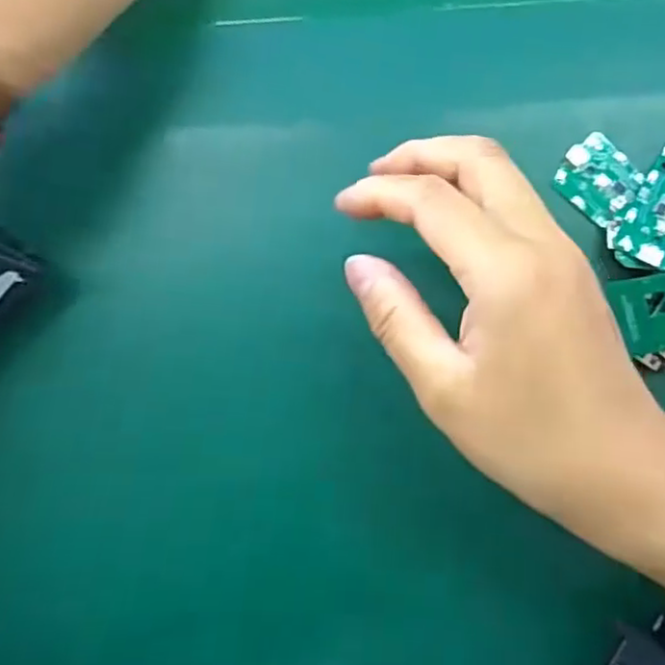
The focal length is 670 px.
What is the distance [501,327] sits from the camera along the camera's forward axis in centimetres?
19.1

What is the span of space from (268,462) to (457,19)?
0.827 ft

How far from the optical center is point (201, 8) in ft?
1.059

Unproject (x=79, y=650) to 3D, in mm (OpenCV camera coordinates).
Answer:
(-101, 127, 324)

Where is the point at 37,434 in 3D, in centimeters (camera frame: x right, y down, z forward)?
(-12.4, 4.0, 32.3)

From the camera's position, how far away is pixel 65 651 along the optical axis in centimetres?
32.2

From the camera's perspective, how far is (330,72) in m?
0.351

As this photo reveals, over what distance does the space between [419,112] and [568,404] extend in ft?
0.724

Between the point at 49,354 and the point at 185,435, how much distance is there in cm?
7.3

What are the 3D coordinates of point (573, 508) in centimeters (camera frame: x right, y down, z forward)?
(7.3, 5.2, 20.7)

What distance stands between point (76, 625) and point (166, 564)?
0.130 ft

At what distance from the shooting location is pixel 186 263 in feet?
1.138

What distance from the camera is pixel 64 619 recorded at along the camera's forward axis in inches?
12.78

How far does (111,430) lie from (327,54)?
21.4cm

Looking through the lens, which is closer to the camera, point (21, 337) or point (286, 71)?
point (21, 337)

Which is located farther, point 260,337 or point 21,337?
point 260,337

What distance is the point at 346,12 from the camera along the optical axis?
342 mm

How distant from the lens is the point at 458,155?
21.9 centimetres

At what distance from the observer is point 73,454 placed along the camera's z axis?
1.085 ft

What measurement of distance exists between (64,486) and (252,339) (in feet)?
0.336

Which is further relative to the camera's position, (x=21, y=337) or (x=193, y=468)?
(x=193, y=468)
